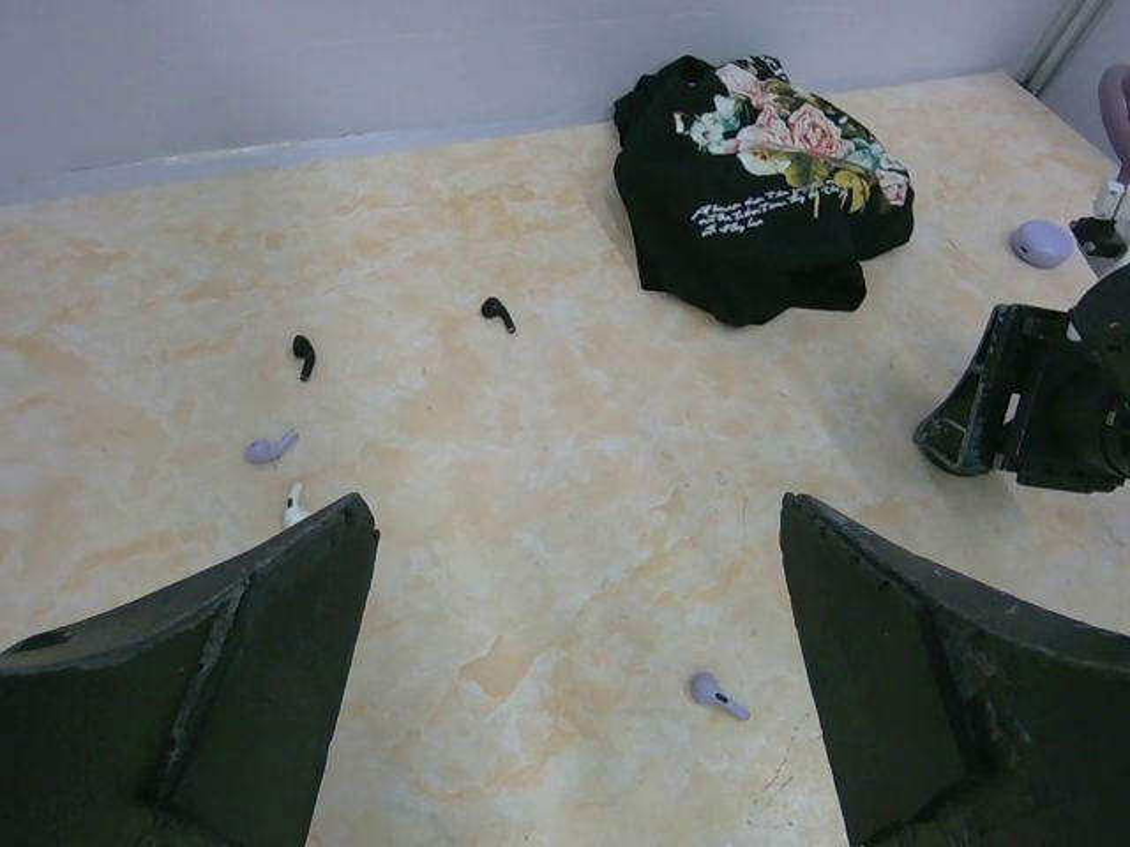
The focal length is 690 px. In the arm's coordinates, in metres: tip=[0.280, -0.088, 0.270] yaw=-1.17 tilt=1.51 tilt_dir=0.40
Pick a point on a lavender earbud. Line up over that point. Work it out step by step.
Lavender earbud: pixel (271, 449)
Going straight down, the gripper lands at: (544, 755)
Error right in the picture ~ -0.178 m
Error up in the picture ~ 0.168 m
Picture right, in the arm's axes = (cos(yaw), sin(yaw)) = (cos(-1.17), sin(-1.17)) = (0.390, -0.921)
Picture up, in the arm's axes = (-sin(yaw), cos(yaw)) = (0.921, 0.390)
Move = error right * picture right + error up * picture up = -0.178 * (0.390, -0.921) + 0.168 * (0.921, 0.390) = (0.085, 0.229) m
Target = tip + move = (0.280, -0.088) + (0.085, 0.229) = (0.365, 0.141) m
Length of the move = sqrt(0.085**2 + 0.229**2) = 0.244 m
Lined up to begin with (within 0.02 m)? 0.244 >= 0.02, so no
